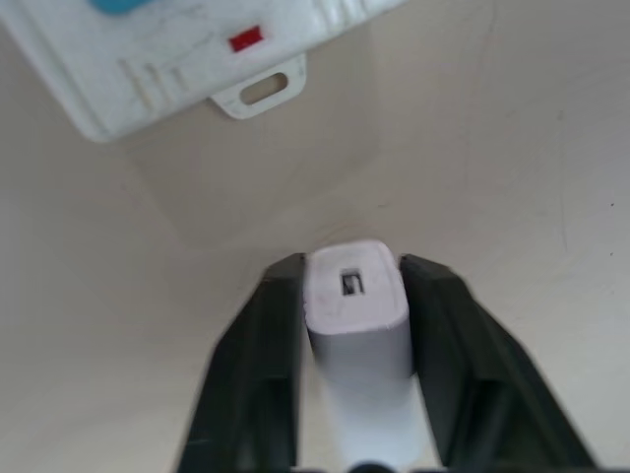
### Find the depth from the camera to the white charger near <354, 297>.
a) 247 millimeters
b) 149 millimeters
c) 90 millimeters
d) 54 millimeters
c

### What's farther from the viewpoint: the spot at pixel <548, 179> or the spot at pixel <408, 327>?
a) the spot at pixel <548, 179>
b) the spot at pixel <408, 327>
a

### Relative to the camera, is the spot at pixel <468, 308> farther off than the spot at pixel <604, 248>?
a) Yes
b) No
b

